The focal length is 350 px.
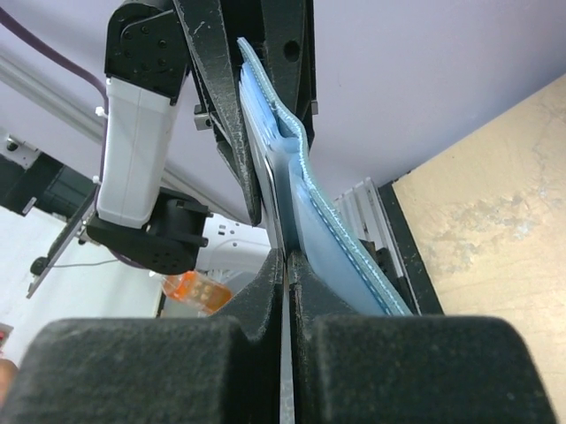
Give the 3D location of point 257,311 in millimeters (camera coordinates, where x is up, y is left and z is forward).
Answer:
(-22, 7, 80)

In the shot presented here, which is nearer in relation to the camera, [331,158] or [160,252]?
[160,252]

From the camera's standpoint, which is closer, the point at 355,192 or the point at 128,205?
the point at 128,205

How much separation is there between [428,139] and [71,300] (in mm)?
2670

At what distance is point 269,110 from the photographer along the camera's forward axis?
4.88 inches

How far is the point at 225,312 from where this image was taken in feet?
0.263

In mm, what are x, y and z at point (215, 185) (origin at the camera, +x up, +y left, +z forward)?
(67, 160, 759)

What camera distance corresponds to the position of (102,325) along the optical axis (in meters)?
0.034

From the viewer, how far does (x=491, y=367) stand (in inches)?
1.23

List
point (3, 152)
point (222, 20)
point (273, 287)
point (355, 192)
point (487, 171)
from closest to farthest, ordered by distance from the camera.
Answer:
point (273, 287) < point (222, 20) < point (487, 171) < point (355, 192) < point (3, 152)

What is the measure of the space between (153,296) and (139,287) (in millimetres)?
148

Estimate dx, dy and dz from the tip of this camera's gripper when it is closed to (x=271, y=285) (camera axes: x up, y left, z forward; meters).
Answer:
(-0.004, 0.004, -0.051)

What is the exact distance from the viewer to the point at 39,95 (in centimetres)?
57.1

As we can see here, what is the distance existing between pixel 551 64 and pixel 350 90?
13.37 inches

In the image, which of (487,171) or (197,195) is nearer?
(487,171)

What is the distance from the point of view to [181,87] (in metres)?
0.287

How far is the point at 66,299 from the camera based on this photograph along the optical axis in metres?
2.443

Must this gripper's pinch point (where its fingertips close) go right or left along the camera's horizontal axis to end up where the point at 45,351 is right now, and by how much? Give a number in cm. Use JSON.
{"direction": "left", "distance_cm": 2.2}

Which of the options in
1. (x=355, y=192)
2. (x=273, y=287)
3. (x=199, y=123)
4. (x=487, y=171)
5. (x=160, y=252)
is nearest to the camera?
(x=273, y=287)

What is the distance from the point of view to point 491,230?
1.713ft

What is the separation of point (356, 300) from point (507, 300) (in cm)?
44.9

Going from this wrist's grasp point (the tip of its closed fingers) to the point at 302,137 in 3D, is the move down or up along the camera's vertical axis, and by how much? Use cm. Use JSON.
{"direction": "up", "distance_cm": 4.2}

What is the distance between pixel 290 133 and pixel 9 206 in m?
1.144

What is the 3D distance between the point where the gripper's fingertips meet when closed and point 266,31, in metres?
0.103

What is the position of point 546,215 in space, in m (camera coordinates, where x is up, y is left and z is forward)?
(0.002, -0.358, 0.477)

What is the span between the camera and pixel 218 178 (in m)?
0.745

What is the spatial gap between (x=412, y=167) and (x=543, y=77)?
10.52 inches
